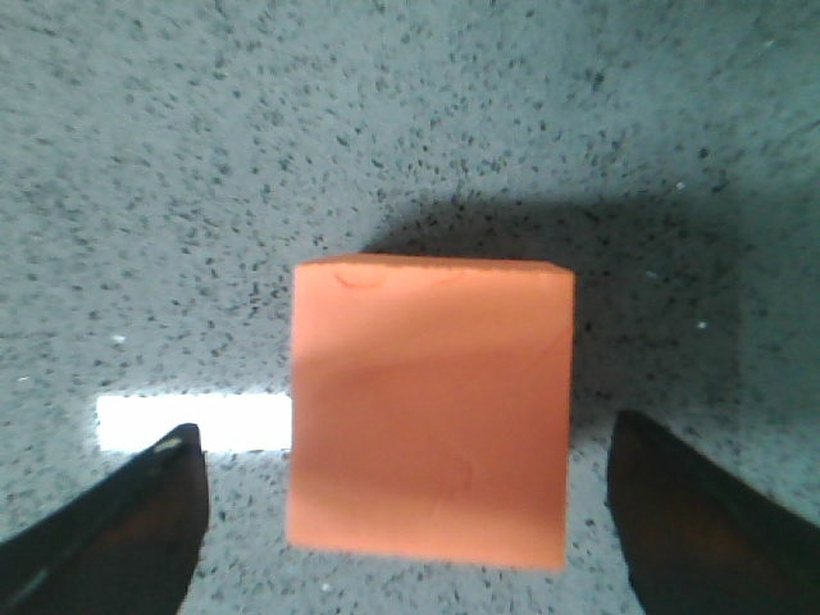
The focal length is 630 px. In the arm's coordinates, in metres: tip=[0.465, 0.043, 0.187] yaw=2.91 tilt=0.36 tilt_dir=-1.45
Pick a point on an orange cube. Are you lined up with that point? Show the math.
Orange cube: at (431, 391)
Going straight down, the gripper lands at: (432, 439)
Error right in the picture ≈ 0.001 m
Error up in the picture ≈ 0.010 m
Picture right, in the arm's axes = (cos(yaw), sin(yaw)) = (cos(2.91), sin(2.91)) = (-0.973, 0.230)
Picture up, in the arm's axes = (-sin(yaw), cos(yaw)) = (-0.230, -0.973)
Move = error right × picture right + error up × picture up = 0.001 × (-0.973, 0.230) + 0.010 × (-0.230, -0.973) = (-0.003, -0.010) m
Target = tip + move = (0.465, 0.043) + (-0.003, -0.010) = (0.462, 0.033) m
Distance to move = √((-0.003)² + (-0.010)²) = 0.010 m
Lined up (within 0.02 m)? 0.010 < 0.02, so yes
